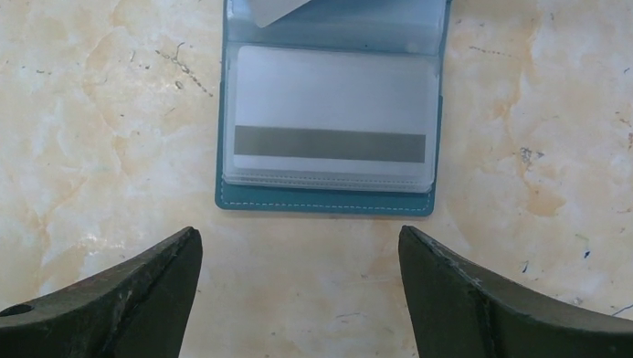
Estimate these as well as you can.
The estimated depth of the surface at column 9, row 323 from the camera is 6.0 cm.
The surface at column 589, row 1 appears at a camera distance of 19.4 cm.
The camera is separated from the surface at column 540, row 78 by 19.5 cm.
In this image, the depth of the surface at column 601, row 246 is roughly 20.7 cm.
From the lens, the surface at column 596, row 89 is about 19.8 cm away.
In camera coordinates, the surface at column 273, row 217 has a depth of 19.1 cm.
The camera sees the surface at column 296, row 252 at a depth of 19.4 cm.
